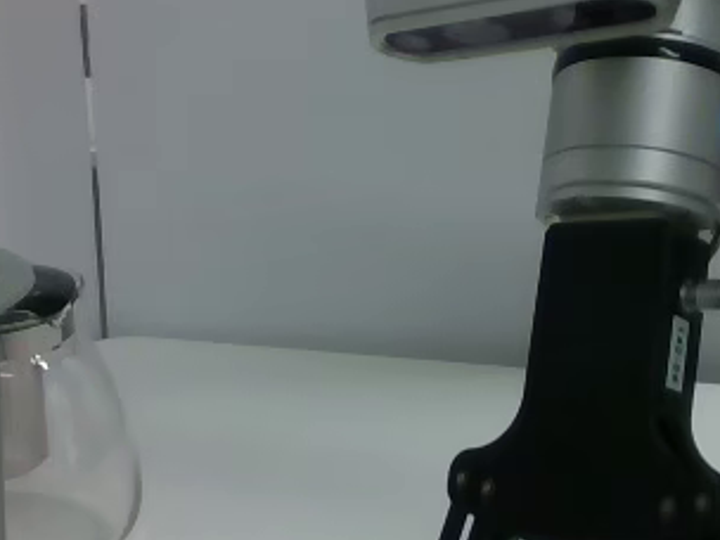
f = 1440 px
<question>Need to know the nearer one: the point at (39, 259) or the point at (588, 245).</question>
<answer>point at (588, 245)</answer>
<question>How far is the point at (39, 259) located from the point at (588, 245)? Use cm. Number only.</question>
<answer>51.6</answer>
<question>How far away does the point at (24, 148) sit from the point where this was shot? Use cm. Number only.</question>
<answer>81.1</answer>
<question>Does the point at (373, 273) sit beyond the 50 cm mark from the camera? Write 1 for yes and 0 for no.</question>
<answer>1</answer>
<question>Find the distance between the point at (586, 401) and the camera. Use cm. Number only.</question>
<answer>37.0</answer>
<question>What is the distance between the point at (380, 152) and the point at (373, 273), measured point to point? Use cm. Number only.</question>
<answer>7.4</answer>
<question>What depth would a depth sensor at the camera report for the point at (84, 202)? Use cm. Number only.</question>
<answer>88.4</answer>
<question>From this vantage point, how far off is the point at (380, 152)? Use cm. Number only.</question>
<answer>84.2</answer>
